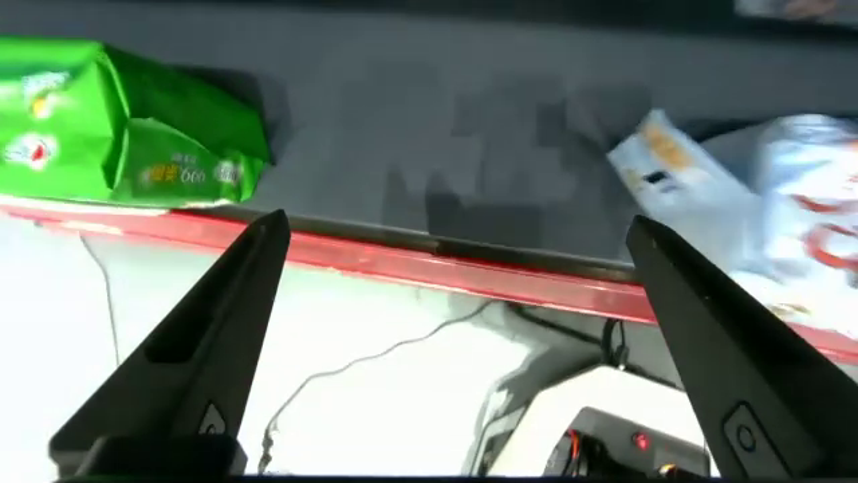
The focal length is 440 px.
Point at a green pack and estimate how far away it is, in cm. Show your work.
Position in the image: (129, 126)
Endpoints: (130, 207), (137, 57)
Apparent size = √((137 - 130)² + (207 - 57)²) = 150 px
True size ≈ 6.5 cm
Depth = focal length · true size / apparent size = 440 · 6.5 / 150 = 19.1 cm
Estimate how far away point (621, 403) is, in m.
0.777
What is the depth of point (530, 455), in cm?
82.1
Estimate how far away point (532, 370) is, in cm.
105.7
